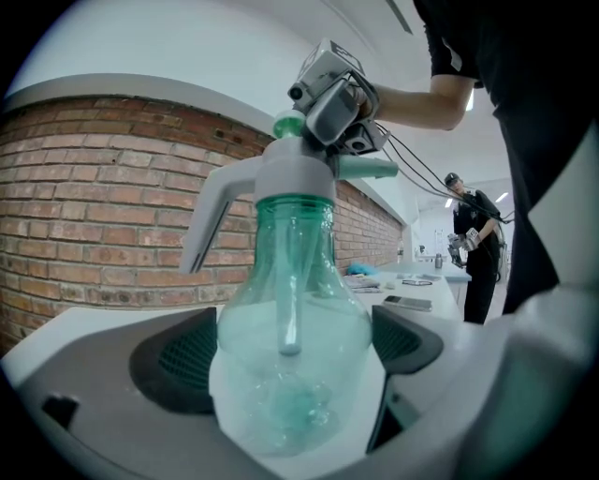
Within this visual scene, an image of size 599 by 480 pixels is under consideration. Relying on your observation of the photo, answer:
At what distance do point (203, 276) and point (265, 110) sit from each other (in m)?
0.61

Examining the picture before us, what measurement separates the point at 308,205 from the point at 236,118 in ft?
1.98

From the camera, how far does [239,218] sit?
481mm

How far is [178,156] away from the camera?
0.34 metres

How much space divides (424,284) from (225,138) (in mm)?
1090

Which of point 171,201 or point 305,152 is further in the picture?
point 171,201

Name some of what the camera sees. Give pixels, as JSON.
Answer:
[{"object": "spray bottle", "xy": [291, 282]}]

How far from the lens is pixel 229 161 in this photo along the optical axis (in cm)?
46.0

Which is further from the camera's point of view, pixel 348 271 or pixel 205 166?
pixel 348 271

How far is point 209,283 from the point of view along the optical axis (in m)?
0.40

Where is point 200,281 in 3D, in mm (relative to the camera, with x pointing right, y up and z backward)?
(-301, -130, -383)

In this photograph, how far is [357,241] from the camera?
1.08 meters

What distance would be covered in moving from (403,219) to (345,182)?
1.76 m

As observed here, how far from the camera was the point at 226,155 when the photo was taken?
450mm

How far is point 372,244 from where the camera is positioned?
1.30m

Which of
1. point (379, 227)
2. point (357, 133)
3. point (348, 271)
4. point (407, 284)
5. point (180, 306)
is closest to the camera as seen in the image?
point (357, 133)

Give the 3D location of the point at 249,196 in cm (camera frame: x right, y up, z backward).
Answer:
(-18.1, 16.6, -51.0)

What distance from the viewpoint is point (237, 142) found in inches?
18.74
